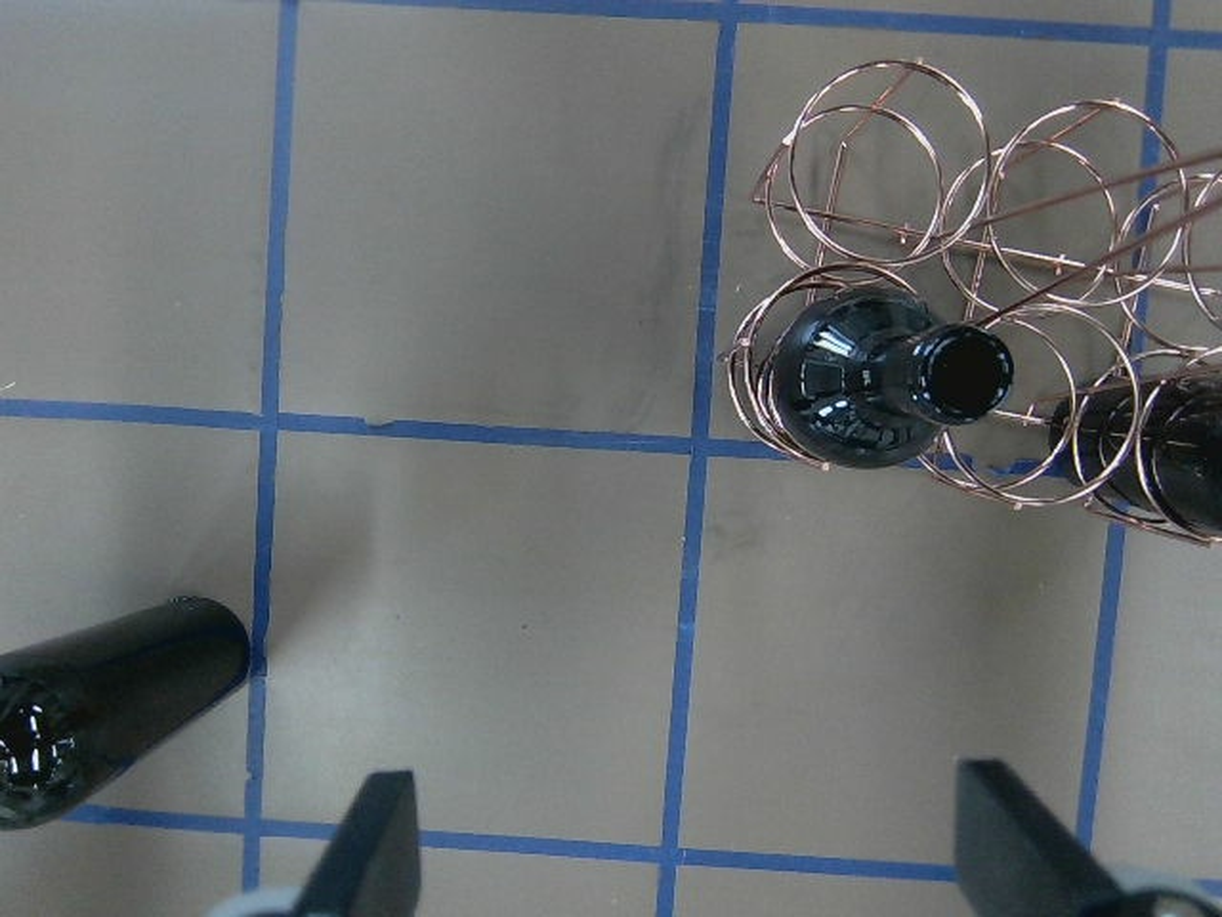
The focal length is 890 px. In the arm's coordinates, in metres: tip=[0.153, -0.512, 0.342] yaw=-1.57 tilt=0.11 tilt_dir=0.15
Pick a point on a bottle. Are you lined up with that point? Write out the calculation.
Bottle: at (90, 696)
Going straight down, the gripper lands at: (649, 556)
Offset right in the picture: about -0.235 m
Offset up in the picture: about -0.037 m
Picture right, in the arm's axes = (cos(yaw), sin(yaw)) = (cos(-1.57), sin(-1.57)) = (0.001, -1.000)
Picture up, in the arm's axes = (-sin(yaw), cos(yaw)) = (1.000, 0.001)
Move = offset right * picture right + offset up * picture up = -0.235 * (0.001, -1.000) + (-0.037) * (1.000, 0.001) = (-0.037, 0.235) m
Goal = tip + move = (0.153, -0.512) + (-0.037, 0.235) = (0.116, -0.277) m
Length of the move = sqrt((-0.037)^2 + 0.235^2) = 0.238 m
Lined up (within 0.02 m)? 0.238 >= 0.02, so no
